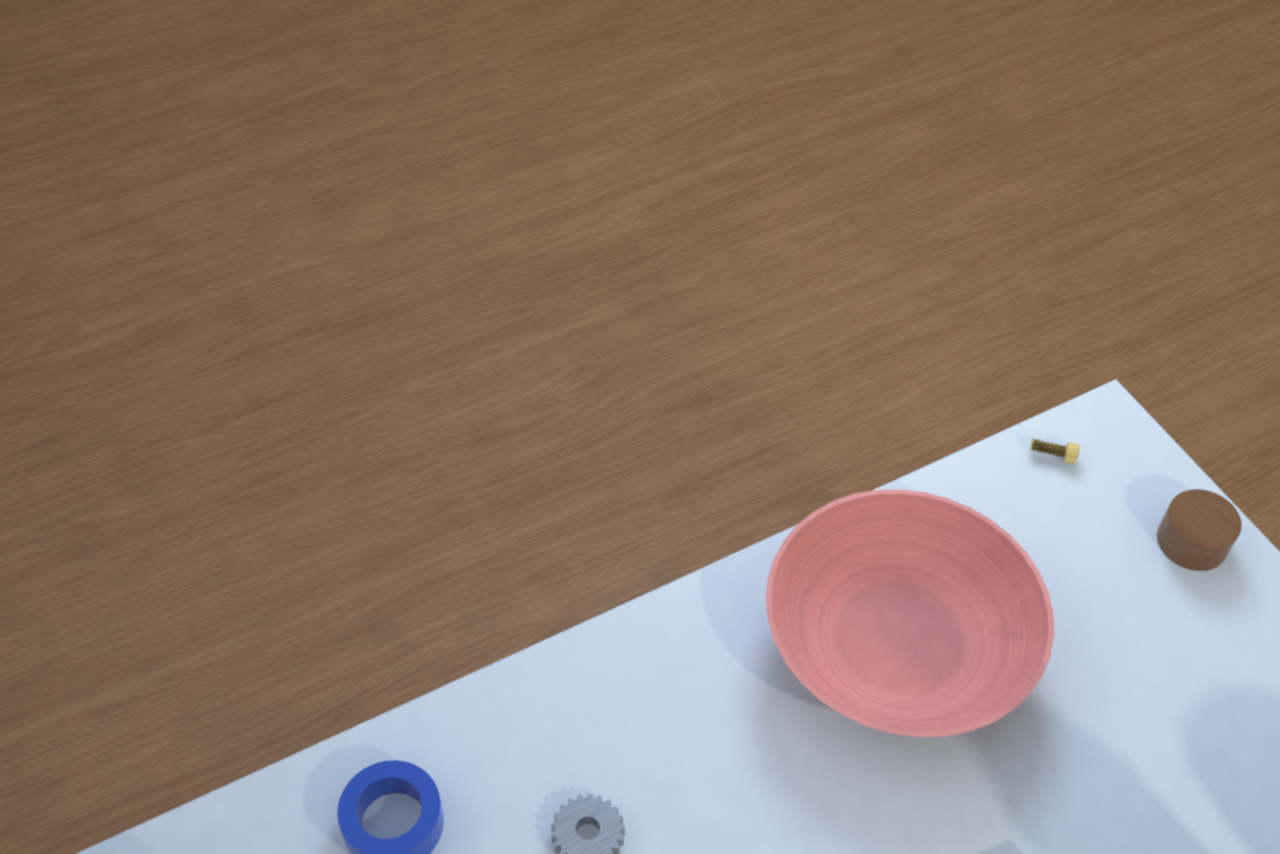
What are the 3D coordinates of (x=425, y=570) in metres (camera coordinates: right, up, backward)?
(-0.223, -0.149, -1.557)

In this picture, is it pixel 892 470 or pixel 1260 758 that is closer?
pixel 1260 758

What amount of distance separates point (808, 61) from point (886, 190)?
27.1cm

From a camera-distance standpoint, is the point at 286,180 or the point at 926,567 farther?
the point at 286,180

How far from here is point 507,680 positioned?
797 millimetres

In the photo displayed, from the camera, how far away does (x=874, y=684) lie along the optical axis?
794 millimetres

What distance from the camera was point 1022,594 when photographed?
2.638 feet

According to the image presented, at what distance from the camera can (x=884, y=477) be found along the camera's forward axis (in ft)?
5.38

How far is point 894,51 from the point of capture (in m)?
2.10

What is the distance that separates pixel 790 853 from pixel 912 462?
0.95 m

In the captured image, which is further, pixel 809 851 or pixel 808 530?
pixel 808 530

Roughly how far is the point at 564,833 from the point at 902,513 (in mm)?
258

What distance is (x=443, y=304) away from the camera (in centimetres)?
178.8

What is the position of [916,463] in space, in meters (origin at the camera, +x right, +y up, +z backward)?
(0.305, -0.040, -1.651)

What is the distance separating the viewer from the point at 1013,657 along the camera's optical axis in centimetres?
78.9

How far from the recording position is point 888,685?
2.605ft

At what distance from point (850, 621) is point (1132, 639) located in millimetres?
154

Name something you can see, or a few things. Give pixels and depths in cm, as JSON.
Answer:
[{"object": "gear", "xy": [583, 816], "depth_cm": 74.1}]
